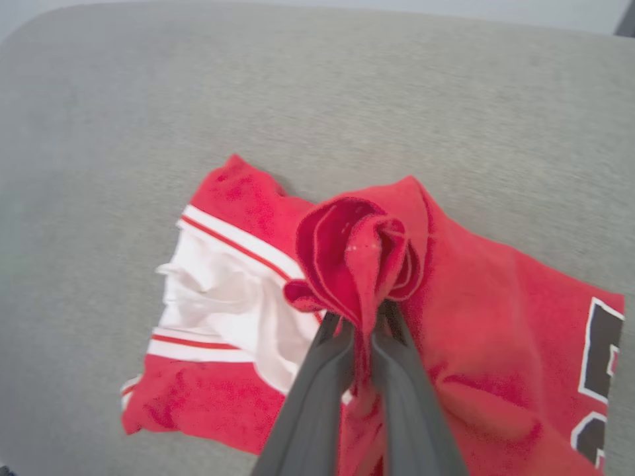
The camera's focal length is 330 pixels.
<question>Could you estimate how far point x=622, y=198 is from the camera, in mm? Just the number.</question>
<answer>178</answer>
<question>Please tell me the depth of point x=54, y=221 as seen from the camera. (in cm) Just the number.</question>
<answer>30.6</answer>
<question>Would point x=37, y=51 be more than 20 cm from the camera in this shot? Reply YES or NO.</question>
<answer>YES.</answer>
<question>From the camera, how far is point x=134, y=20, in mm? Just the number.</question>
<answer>420</answer>
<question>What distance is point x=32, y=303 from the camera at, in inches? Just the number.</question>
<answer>11.3</answer>
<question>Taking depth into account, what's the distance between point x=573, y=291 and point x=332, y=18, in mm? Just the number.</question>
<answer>313</answer>
